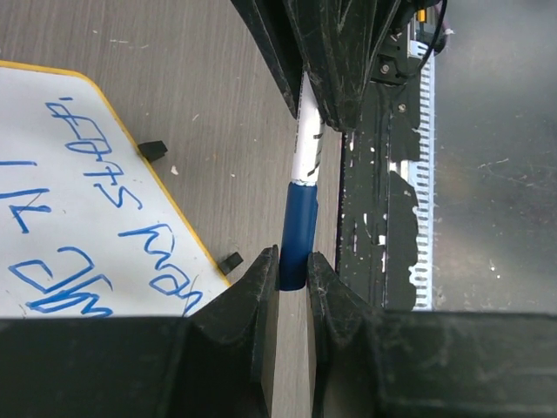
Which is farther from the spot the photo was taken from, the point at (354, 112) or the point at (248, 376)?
the point at (354, 112)
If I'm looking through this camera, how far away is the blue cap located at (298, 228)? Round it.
5 inches
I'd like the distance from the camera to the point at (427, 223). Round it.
19 inches
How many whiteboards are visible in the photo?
One whiteboard.
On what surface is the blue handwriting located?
On the whiteboard.
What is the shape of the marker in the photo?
The marker has a long, slender, roughly cylindrical shape.
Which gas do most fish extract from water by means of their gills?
Most fish extract dissolved oxygen from water by means of their gills.
